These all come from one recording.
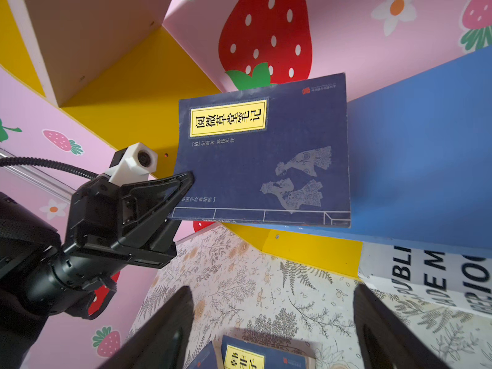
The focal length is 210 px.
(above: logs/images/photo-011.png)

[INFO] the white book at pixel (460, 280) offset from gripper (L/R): 148 mm right
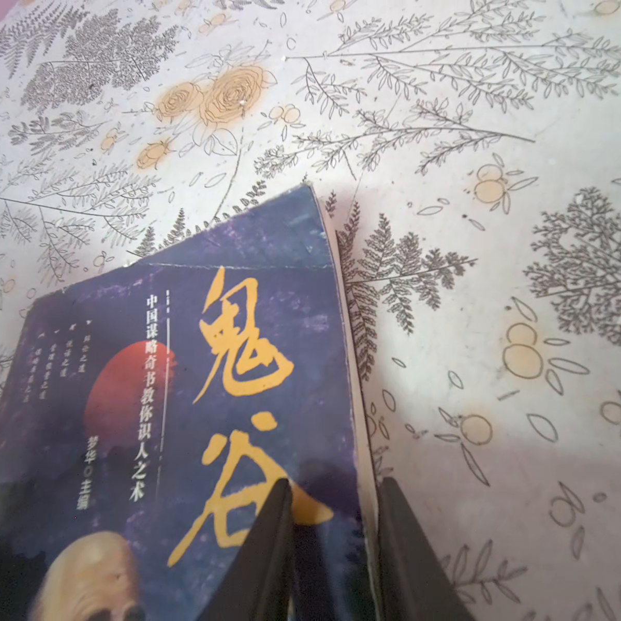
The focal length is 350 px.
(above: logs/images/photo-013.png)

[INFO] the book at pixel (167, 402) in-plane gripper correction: 55 mm left; 7 mm up
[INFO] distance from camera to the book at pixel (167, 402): 116 mm
